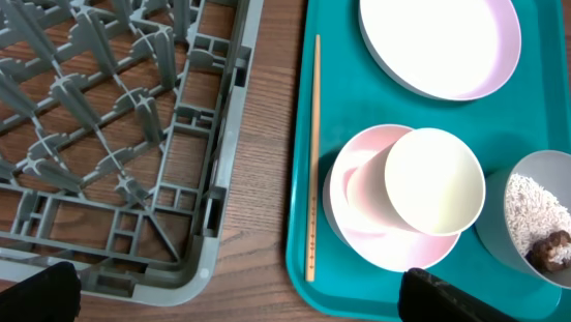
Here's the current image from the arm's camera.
State whether the gripper appears to the left or right of the thin wooden stick near (317, 57) in the photo.
Left
Is the gripper to the right of the pink bowl near (399, 250)? Reply YES or NO.
NO
Would going 7 in forward take the gripper's fingertips beyond the thin wooden stick near (317, 57)? Reply YES or NO.
NO
In the image, should the thin wooden stick near (317, 57) move up or down to reach the pink bowl near (399, 250)?
Down
